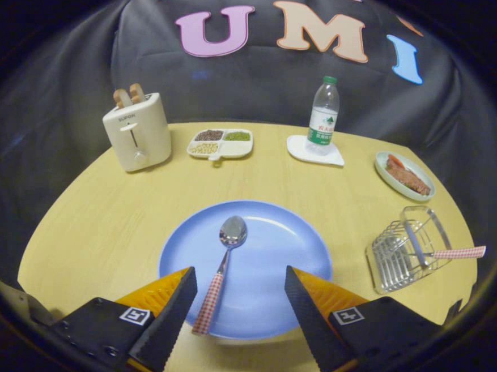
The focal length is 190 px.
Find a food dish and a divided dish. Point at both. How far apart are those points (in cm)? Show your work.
Food dish: at (405, 177), depth ≈ 33.2 cm
Divided dish: at (221, 143), depth ≈ 42.9 cm
Difference in the image plane ≈ 46.6 cm
Depth difference = 42.9 - 33.2 = 9.7 cm
Total distance = √(difference in the image plane² + depth difference²) = √(46.6² + 9.7²) = 47.6 cm
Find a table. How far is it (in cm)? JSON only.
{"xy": [107, 224], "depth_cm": 26.5}
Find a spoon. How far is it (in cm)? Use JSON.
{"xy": [221, 270], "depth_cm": 20.6}
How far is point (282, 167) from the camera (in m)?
0.387
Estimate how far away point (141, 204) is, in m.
0.303
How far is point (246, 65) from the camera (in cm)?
47.4
